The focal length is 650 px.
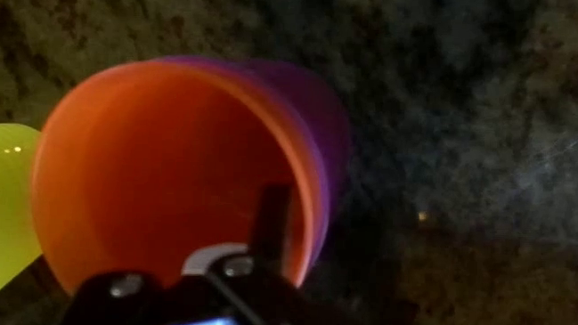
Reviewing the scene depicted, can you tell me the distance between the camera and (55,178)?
0.178 m

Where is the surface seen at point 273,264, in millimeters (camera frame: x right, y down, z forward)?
(-3, 19, 125)

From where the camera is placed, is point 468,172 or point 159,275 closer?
point 159,275

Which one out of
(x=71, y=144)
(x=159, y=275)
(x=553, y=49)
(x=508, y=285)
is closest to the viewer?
(x=71, y=144)

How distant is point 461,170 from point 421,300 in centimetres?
5.6

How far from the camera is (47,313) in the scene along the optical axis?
317mm

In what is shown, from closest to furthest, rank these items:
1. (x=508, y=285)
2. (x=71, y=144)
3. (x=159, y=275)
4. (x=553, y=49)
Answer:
(x=71, y=144) < (x=159, y=275) < (x=553, y=49) < (x=508, y=285)

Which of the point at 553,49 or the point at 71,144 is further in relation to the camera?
the point at 553,49

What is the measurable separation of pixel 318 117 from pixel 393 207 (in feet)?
0.237

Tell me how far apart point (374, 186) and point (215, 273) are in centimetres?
14.7

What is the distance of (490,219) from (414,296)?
45 millimetres

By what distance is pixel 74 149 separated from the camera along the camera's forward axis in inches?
7.09

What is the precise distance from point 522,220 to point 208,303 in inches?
6.37

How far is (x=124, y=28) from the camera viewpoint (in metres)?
0.270

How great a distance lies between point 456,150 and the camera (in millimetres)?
243

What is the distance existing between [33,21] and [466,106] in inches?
7.20

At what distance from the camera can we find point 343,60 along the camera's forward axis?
24.7cm

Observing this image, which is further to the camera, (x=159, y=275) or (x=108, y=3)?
(x=108, y=3)

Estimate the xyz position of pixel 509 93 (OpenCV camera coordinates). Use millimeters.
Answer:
(80, -25, 233)

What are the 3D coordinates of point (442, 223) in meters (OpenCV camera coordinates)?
(0.060, 0.024, 0.252)

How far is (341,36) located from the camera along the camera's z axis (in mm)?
245

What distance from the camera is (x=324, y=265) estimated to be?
27.0cm

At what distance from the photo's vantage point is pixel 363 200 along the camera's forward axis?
0.259 metres
